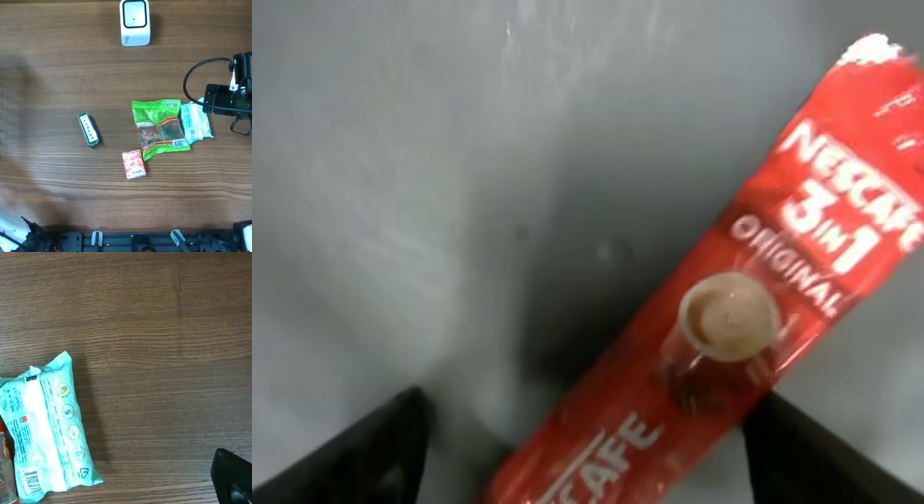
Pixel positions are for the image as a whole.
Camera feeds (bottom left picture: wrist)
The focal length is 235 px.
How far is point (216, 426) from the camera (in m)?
0.231
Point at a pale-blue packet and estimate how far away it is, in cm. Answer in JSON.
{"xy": [47, 432], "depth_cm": 20.6}
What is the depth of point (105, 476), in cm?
23.4
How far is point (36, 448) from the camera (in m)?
0.207
